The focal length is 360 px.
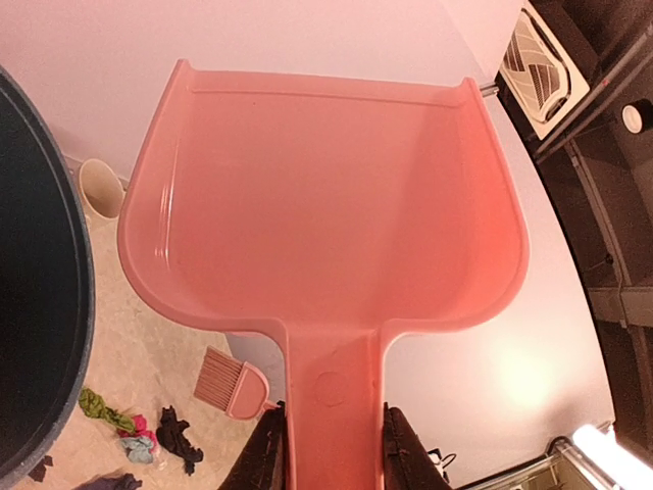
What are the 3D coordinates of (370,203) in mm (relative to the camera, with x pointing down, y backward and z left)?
(-16, -140, -17)

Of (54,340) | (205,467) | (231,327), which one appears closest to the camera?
(231,327)

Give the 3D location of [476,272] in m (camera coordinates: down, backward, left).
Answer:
(0.010, -0.131, -0.058)

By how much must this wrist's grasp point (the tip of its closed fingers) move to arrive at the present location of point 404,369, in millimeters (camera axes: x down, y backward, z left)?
(260, -767, -194)

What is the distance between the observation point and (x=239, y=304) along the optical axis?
0.12 meters

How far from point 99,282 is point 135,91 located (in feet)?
1.04

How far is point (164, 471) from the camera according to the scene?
0.47 m

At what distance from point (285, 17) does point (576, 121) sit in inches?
108.06

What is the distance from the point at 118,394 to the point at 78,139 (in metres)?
0.43

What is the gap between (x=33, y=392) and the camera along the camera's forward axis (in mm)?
142

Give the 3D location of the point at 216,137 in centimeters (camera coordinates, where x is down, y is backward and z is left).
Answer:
(-4.6, -14.4, 4.7)

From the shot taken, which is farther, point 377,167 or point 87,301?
point 87,301

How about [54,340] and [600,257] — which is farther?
[600,257]

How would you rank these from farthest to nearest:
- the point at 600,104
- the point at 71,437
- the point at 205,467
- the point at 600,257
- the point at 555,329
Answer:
the point at 600,257
the point at 600,104
the point at 555,329
the point at 205,467
the point at 71,437

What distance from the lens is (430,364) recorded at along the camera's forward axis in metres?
0.85

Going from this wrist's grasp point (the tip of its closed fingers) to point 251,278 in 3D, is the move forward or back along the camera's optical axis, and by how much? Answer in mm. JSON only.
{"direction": "forward", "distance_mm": 34}

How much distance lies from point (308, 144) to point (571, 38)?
2.66 m

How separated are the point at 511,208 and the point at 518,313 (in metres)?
0.85

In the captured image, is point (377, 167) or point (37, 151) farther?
point (37, 151)

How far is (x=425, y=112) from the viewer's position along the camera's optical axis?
0.500ft

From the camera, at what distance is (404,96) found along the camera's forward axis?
15.4cm

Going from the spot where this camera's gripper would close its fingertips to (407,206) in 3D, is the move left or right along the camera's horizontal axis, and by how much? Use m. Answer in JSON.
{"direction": "right", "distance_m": 0.031}

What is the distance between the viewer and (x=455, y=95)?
0.507 ft

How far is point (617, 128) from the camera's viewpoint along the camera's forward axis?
2381 millimetres

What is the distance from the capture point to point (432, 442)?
32.47 inches

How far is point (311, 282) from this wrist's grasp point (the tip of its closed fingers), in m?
0.05

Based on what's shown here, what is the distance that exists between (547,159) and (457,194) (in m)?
3.36
